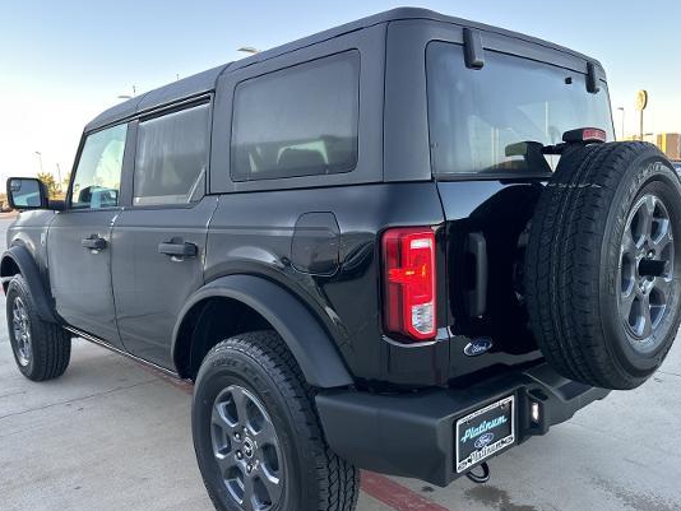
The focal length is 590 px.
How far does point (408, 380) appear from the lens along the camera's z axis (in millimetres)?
1953

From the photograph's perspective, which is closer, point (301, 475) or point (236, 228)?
point (301, 475)

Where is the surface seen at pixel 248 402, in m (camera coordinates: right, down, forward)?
(-0.37, 0.58, 2.34)

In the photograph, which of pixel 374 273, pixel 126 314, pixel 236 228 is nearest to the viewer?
pixel 374 273

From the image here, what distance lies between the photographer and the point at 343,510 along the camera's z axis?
2.14 meters

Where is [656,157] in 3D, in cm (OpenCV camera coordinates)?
(114, -35, 214)

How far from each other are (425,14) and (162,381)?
357 cm

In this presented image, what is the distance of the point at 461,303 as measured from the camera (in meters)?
2.01

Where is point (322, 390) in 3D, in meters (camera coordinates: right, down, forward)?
(-0.07, 0.48, 2.07)

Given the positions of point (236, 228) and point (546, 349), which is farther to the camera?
point (236, 228)

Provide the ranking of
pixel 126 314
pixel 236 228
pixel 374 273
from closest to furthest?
pixel 374 273 < pixel 236 228 < pixel 126 314

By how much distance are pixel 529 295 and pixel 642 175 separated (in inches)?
23.1

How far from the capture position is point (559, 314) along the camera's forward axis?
6.43 ft

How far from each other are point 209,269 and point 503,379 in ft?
4.28

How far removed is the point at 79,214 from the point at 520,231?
285 cm

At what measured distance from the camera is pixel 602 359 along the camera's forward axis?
6.45 ft

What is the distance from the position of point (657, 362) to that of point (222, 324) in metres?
1.85

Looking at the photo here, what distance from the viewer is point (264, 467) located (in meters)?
2.31

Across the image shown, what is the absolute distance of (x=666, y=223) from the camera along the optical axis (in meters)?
2.37

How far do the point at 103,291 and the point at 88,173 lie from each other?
92 centimetres

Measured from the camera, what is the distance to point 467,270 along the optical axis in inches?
79.4

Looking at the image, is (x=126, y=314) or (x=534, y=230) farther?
(x=126, y=314)

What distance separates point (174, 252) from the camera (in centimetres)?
278
